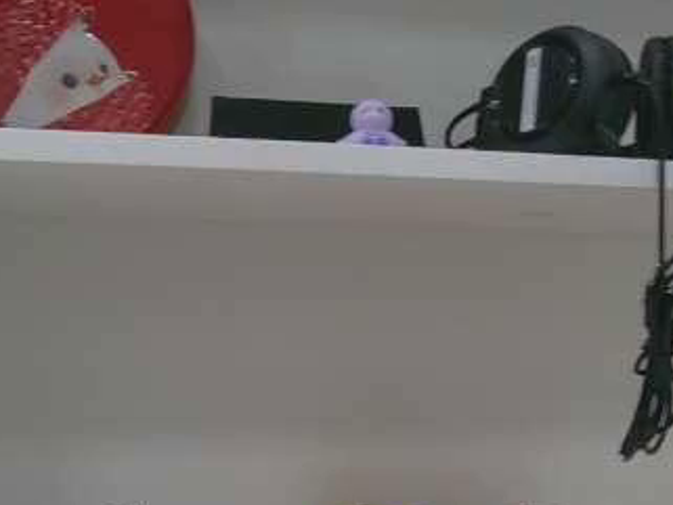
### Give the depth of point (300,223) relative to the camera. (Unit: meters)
0.724 meters

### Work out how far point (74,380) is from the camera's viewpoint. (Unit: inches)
26.8 inches

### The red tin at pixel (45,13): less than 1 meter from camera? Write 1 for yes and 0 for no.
1

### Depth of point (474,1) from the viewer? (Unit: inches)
30.5 inches

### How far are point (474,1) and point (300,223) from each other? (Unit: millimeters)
259 millimeters

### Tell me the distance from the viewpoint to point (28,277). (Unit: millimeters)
680 millimeters

